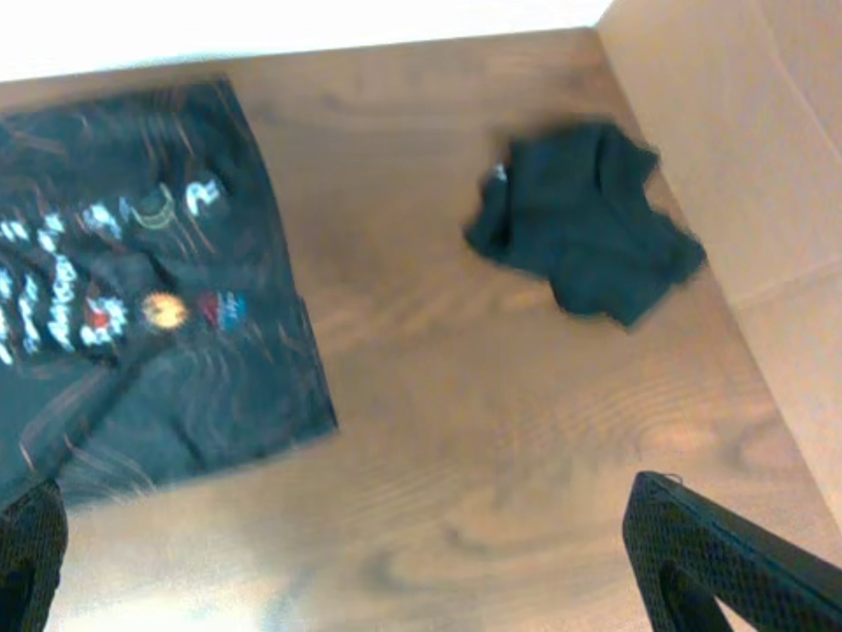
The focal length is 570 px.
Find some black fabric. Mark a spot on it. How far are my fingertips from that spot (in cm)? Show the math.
Where the fingertips would meet: at (339, 522), depth: about 9.5 cm
Black fabric: at (569, 227), depth: about 55.7 cm
Ahead = object depth - fingertip depth = 55.7 - 9.5 = 46.2 cm
Right of the fingertips: about 22.5 cm
Down from the fingertips: about -11.9 cm
Straight-line distance = sqrt(ahead^2 + right^2 + down^2) = sqrt(46.2^2 + 22.5^2 + (-11.9)^2) = 52.7 cm
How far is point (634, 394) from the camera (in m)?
0.580
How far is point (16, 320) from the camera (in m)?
0.494
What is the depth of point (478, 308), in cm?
57.9
